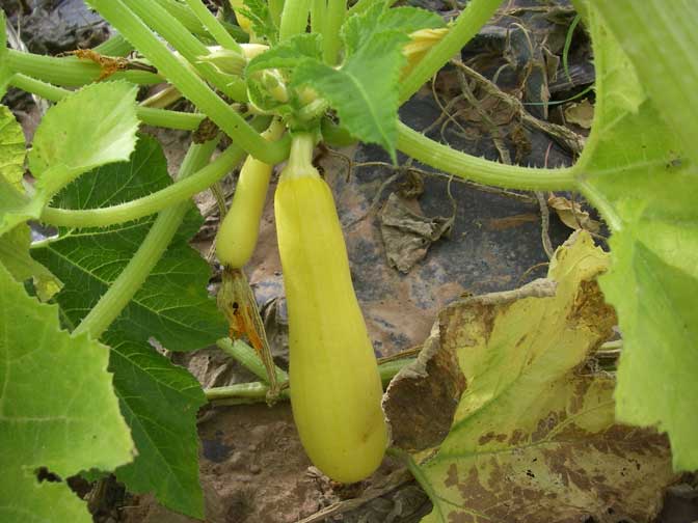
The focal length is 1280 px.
Operator: Give me the depth of the yellow squash at (327, 328). A rough figure will do. Reply in plain English.
Robot: Around 29 in.
Operator: Say which is physically larger, the yellow squash at (327, 328) or the thick squash stem at (301, 157). Reply in plain English.
Robot: I think the yellow squash.
